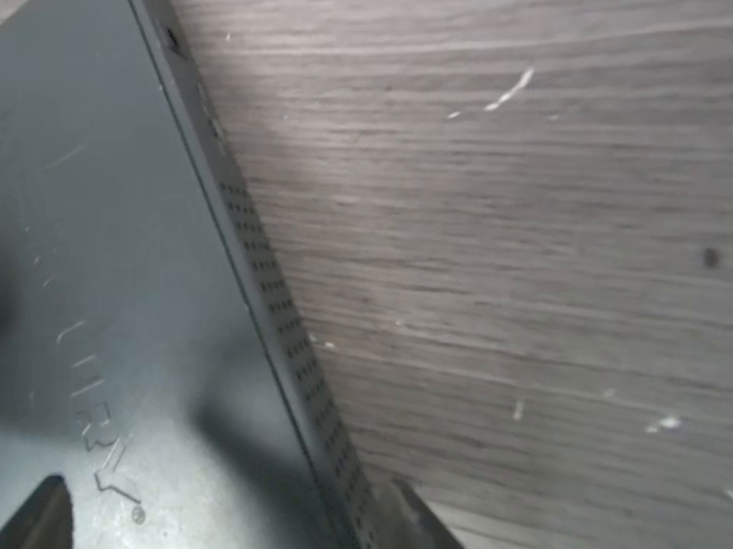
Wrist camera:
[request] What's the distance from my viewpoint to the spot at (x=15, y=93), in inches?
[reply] Approx. 4.6 inches
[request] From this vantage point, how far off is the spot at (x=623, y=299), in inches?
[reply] Approx. 5.0 inches
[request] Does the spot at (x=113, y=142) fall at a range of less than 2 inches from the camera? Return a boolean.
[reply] False
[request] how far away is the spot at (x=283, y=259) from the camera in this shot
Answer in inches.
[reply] Approx. 5.3 inches
